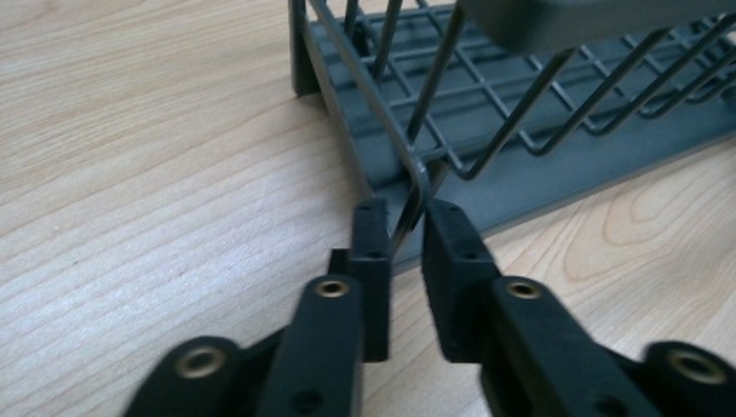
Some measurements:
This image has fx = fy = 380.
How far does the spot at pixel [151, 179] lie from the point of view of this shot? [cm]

14.0 centimeters

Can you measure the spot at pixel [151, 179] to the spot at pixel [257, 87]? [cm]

6.1 centimeters

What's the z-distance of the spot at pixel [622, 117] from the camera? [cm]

14.4 centimeters

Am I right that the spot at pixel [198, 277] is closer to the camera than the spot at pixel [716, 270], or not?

yes

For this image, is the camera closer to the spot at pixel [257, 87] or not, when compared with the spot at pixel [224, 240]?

no

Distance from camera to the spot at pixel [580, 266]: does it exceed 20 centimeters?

no

